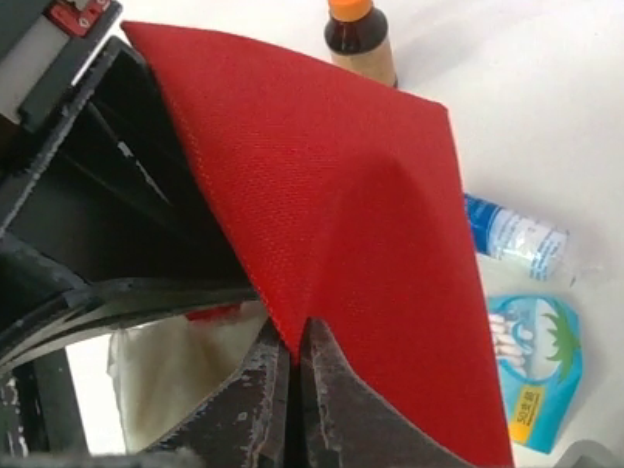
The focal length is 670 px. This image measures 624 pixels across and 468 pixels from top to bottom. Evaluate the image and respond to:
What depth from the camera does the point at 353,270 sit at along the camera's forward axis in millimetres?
150

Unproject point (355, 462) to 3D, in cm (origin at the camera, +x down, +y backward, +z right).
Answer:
(2.5, -7.2, 0.5)

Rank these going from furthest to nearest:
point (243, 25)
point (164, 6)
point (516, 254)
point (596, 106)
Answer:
1. point (164, 6)
2. point (243, 25)
3. point (596, 106)
4. point (516, 254)

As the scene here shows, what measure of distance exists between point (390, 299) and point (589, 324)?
282 mm

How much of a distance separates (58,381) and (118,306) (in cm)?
35.7

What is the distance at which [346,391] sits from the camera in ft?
0.322

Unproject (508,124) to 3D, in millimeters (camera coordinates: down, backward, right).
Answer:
(-77, -475, 139)

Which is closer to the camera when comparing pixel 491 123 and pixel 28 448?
pixel 28 448

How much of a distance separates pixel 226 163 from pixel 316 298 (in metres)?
0.035

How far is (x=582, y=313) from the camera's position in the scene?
0.398 m

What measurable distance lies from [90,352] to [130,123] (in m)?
0.338

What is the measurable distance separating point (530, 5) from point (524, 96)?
91mm

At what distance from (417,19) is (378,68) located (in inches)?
3.70

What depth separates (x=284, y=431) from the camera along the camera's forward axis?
8.7cm

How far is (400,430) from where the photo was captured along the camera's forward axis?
84 mm

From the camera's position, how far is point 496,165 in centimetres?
46.2

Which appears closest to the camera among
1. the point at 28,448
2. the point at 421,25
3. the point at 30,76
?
the point at 30,76

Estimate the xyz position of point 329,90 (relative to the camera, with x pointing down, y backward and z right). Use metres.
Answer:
(-0.038, -0.177, 0.004)

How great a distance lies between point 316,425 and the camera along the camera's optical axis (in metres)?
0.086

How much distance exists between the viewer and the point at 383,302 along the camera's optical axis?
0.153 metres

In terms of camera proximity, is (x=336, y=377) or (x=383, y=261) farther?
(x=383, y=261)

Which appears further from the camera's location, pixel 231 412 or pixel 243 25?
pixel 243 25

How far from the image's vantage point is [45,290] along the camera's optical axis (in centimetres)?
11.9
